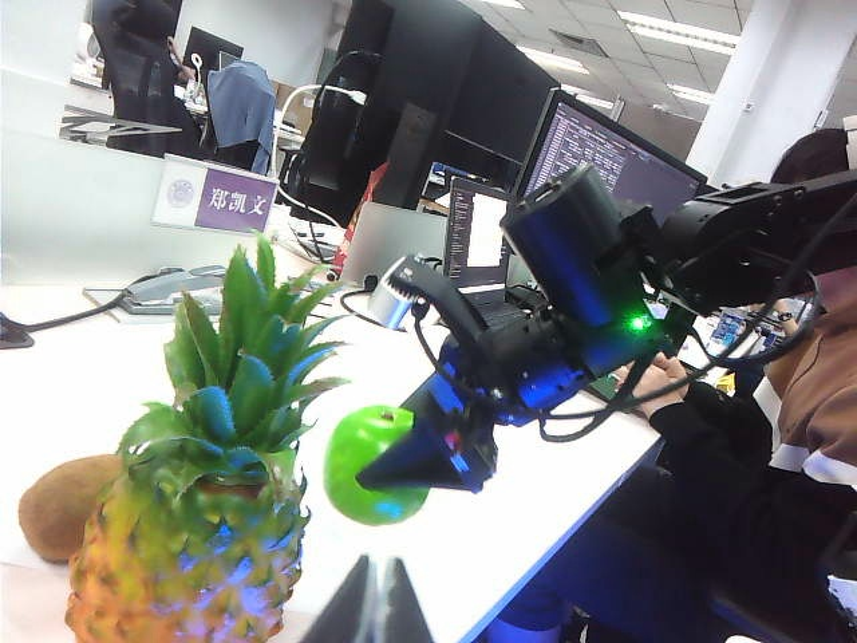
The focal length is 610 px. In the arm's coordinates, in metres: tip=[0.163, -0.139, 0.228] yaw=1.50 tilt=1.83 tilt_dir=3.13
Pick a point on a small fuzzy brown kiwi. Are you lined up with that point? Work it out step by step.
Small fuzzy brown kiwi: pixel (59, 504)
Where the gripper would land if lowered vertically: below the image
Gap right in the image ≈ -0.160 m
Gap up in the image ≈ 0.215 m
Image right, in the arm's axes = (cos(yaw), sin(yaw)) = (cos(1.50), sin(1.50)) = (0.071, 0.997)
Image up, in the arm's axes = (-sin(yaw), cos(yaw)) = (-0.997, 0.071)
Move = gap right × image right + gap up × image up = -0.160 × (0.071, 0.997) + 0.215 × (-0.997, 0.071) = (-0.226, -0.144) m
Target = tip + move = (0.163, -0.139) + (-0.226, -0.144) = (-0.063, -0.283) m
Length of the move = √((-0.226)² + (-0.144)²) = 0.268 m
Lined up (within 0.02 m)? 0.268 ≥ 0.02, so no
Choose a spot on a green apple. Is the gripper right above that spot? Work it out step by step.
Green apple: pixel (347, 469)
Where the gripper would land if lowered vertically: below the image
Gap right in the image ≈ -0.015 m
Gap up in the image ≈ 0.259 m
Image right, in the arm's axes = (cos(yaw), sin(yaw)) = (cos(1.50), sin(1.50)) = (0.071, 0.997)
Image up, in the arm's axes = (-sin(yaw), cos(yaw)) = (-0.997, 0.071)
Move = gap right × image right + gap up × image up = -0.015 × (0.071, 0.997) + 0.259 × (-0.997, 0.071) = (-0.259, 0.003) m
Target = tip + move = (0.163, -0.139) + (-0.259, 0.003) = (-0.096, -0.136) m
Length of the move = √((-0.259)² + 0.003²) = 0.259 m
Lined up (within 0.02 m)? 0.259 ≥ 0.02, so no
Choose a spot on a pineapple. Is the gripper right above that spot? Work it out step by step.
Pineapple: pixel (202, 536)
Where the gripper would land if lowered vertically: below the image
Gap right in the image ≈ -0.063 m
Gap up in the image ≈ 0.141 m
Image right, in the arm's axes = (cos(yaw), sin(yaw)) = (cos(1.50), sin(1.50)) = (0.071, 0.997)
Image up, in the arm's axes = (-sin(yaw), cos(yaw)) = (-0.997, 0.071)
Move = gap right × image right + gap up × image up = -0.063 × (0.071, 0.997) + 0.141 × (-0.997, 0.071) = (-0.145, -0.053) m
Target = tip + move = (0.163, -0.139) + (-0.145, -0.053) = (0.018, -0.192) m
Length of the move = √((-0.145)² + (-0.053)²) = 0.154 m
Lined up (within 0.02 m)? 0.154 ≥ 0.02, so no
